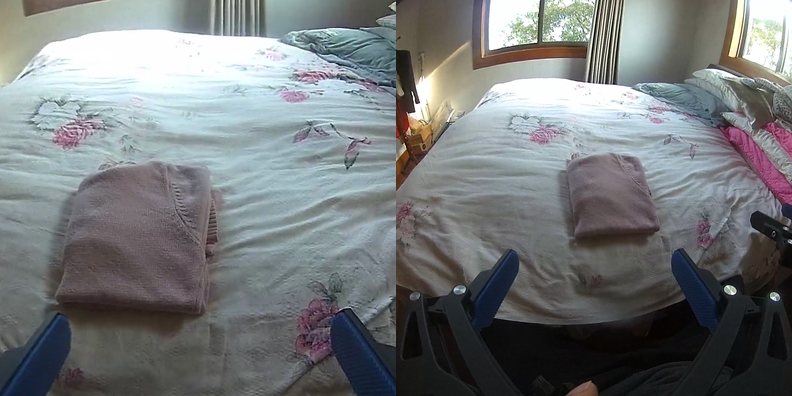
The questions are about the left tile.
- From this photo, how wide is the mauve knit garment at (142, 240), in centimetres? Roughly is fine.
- 23cm.
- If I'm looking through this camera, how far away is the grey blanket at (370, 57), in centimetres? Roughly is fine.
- 102cm.
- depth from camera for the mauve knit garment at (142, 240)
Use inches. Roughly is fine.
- 18in.
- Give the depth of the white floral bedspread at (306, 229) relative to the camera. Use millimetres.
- 497mm.
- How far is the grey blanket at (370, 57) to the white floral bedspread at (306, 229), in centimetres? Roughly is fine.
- 96cm.
